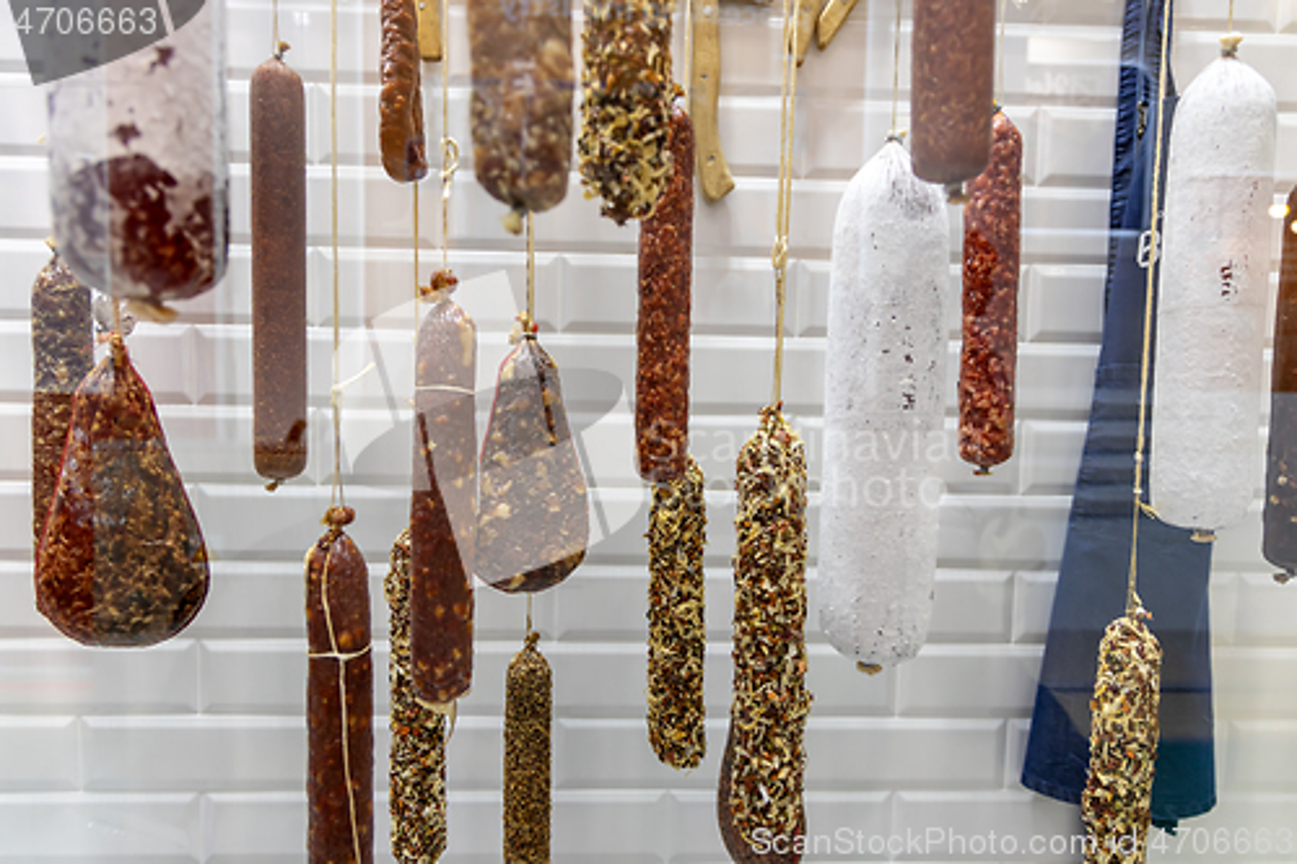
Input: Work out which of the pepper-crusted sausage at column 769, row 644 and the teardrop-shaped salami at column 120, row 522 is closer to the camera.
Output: teardrop-shaped salami
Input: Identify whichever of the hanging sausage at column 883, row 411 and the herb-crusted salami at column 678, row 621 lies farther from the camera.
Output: herb-crusted salami
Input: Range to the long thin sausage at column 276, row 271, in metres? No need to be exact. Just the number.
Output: 0.63
